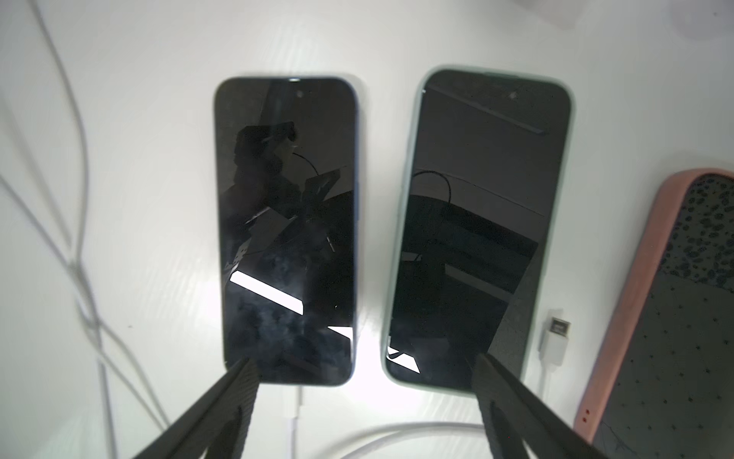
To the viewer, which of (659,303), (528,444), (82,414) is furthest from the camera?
(82,414)

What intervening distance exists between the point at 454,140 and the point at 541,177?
0.05 meters

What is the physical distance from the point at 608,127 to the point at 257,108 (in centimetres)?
18.0

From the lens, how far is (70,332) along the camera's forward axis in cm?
14.8

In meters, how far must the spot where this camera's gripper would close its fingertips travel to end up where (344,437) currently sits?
0.08

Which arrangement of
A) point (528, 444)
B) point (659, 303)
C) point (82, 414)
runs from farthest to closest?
1. point (82, 414)
2. point (659, 303)
3. point (528, 444)

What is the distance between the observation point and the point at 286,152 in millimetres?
130

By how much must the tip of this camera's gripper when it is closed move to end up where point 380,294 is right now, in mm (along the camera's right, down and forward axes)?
(9, -15, 46)

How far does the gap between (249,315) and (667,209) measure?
21.7 cm

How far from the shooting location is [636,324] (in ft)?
0.42

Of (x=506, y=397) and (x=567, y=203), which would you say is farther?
(x=567, y=203)

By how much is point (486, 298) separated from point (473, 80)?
0.333 feet

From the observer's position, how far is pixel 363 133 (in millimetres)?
136

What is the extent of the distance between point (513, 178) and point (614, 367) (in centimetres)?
10.5

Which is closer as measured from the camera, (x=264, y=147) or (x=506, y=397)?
(x=506, y=397)

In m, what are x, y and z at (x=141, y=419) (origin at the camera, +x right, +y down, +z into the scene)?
(-0.130, 0.106, 0.150)

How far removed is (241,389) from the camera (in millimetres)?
83

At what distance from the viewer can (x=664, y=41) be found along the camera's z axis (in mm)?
129

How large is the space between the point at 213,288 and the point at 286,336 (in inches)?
1.91

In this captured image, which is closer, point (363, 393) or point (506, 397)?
point (506, 397)

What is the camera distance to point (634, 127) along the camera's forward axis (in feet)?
0.43

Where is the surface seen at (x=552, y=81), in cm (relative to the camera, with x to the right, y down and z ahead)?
(9.1, -6.4, 12.4)

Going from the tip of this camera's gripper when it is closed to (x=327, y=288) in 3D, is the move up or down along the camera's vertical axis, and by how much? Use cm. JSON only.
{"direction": "up", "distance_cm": 1.9}

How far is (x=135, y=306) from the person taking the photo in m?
0.15

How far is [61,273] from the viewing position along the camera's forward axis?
14.6 centimetres

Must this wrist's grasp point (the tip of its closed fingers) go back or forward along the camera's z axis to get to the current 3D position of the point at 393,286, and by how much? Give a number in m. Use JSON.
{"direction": "forward", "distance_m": 0.039}

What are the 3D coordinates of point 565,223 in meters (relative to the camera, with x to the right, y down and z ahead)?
(0.107, 0.000, 0.136)
